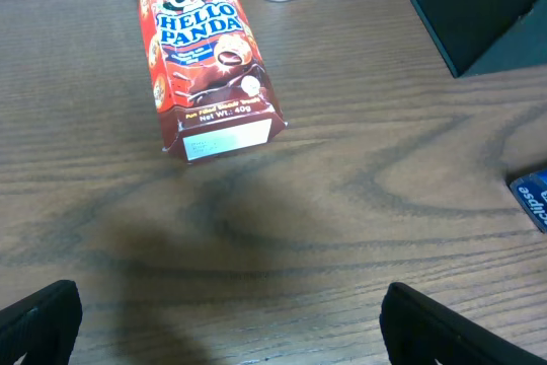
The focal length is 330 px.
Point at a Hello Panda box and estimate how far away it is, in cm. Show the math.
Location: (205, 70)
Edge pixels: (152, 83), (263, 64)
Apparent size = sqrt((263 - 152)^2 + (83 - 64)^2) = 113 px
Real size ≈ 7.2 cm
Depth = focal length * real size / apparent size = 330 * 7.2 / 113 = 21.0 cm
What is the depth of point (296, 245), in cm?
20.7
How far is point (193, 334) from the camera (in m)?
0.186
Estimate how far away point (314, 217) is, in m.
0.214
